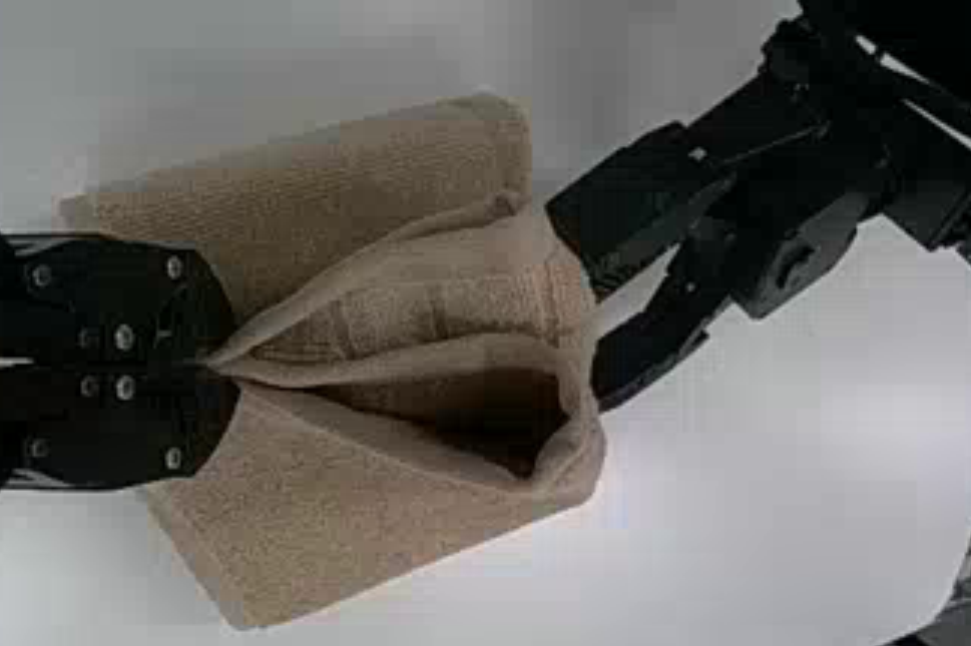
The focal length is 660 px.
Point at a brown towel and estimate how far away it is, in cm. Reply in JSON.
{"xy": [380, 488], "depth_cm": 28.4}
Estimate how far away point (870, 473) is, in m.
0.510
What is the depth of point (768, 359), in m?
0.417
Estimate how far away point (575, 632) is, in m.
0.432
